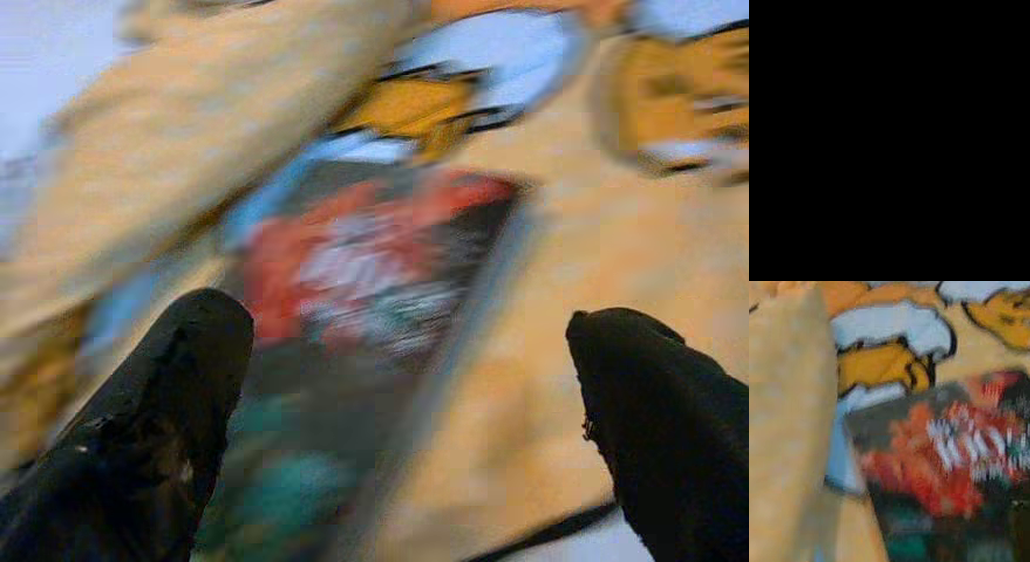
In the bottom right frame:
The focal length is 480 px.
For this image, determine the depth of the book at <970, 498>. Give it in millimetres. 294 millimetres
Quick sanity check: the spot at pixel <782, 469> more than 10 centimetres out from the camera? yes
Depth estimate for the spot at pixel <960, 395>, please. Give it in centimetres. 35.7 centimetres
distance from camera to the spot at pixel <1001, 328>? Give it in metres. 0.448 metres
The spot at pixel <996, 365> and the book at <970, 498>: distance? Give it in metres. 0.148 metres
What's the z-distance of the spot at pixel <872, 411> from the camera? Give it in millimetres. 355 millimetres
